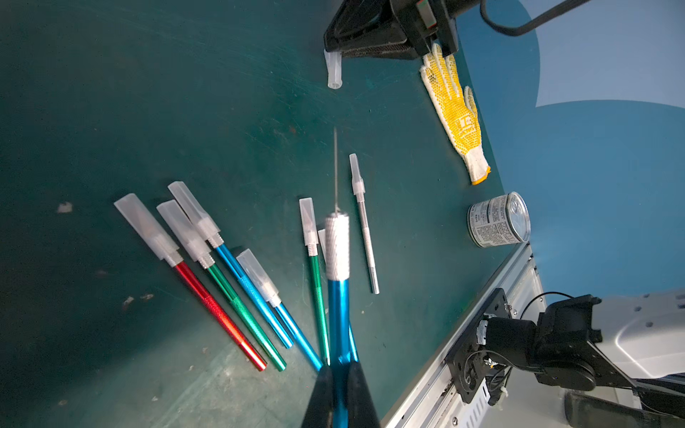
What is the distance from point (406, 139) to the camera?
322 millimetres

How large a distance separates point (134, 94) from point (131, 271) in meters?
0.107

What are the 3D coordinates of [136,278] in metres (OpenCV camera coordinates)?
(-0.123, 0.029, 0.146)

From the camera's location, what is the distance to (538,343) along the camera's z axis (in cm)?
29.2

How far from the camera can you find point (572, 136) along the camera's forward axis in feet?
1.396

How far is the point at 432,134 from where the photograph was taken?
361mm

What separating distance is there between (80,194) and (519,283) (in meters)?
0.620

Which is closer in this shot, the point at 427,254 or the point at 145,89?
the point at 145,89

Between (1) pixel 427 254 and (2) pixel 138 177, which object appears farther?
(1) pixel 427 254

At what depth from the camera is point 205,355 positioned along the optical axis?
16.2 centimetres

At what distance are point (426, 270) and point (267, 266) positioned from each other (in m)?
0.210

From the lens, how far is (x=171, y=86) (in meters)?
0.169

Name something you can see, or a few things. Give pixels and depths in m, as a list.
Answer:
- whitish knife (368, 241): 0.254 m
- yellow glove (453, 108): 0.394 m
- capped knives (252, 292): 0.179 m
- blue knife (338, 318): 0.086 m
- can (498, 220): 0.359 m

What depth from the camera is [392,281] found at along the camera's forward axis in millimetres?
273

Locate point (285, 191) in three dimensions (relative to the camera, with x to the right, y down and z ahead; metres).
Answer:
(-0.047, -0.029, 0.210)

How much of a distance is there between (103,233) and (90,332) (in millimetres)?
52

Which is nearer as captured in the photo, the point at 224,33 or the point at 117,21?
the point at 117,21

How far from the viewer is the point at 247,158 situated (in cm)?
19.4
